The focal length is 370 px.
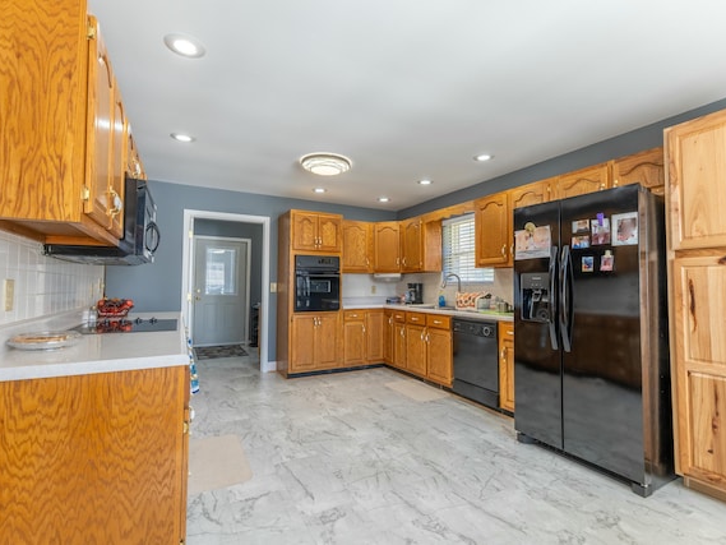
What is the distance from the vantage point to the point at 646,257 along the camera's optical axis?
219 cm

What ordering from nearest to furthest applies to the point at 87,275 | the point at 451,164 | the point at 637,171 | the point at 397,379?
the point at 637,171, the point at 87,275, the point at 451,164, the point at 397,379

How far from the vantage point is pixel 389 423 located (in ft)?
10.6

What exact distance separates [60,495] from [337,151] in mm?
3054

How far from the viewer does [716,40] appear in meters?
1.86

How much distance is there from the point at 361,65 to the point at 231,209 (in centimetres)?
332

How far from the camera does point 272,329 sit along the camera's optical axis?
519cm

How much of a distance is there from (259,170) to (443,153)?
198 cm

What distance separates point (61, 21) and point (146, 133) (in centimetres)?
225

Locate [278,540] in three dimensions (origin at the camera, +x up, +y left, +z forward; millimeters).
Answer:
(-1255, 392, 1753)

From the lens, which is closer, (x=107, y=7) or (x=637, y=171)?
(x=107, y=7)

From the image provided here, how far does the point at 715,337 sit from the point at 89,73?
308 cm

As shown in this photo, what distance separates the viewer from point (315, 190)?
16.3 feet

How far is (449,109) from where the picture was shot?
2652mm

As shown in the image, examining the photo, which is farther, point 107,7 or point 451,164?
point 451,164

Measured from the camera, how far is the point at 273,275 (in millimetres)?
5243

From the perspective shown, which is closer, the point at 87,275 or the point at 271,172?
the point at 87,275

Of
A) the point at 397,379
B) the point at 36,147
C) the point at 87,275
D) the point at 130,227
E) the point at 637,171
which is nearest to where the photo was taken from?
the point at 36,147

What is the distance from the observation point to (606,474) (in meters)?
2.32

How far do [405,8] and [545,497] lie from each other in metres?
2.65

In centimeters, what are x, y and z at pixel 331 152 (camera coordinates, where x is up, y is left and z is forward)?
(113, 30, 352)

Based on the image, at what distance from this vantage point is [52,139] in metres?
1.12

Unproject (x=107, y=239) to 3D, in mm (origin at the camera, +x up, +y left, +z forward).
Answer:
(143, 1102, 1642)
